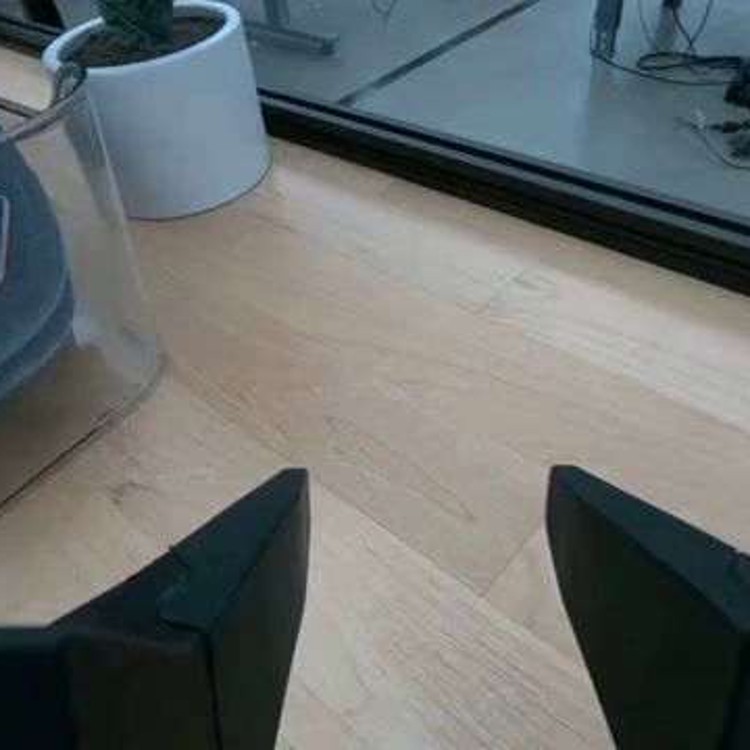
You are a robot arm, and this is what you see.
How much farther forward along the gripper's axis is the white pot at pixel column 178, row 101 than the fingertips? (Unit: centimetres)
Something like 23.0 centimetres.
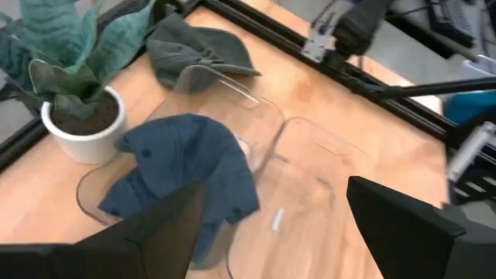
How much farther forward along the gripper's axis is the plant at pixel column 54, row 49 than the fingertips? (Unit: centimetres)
Something like 18.2 centimetres.
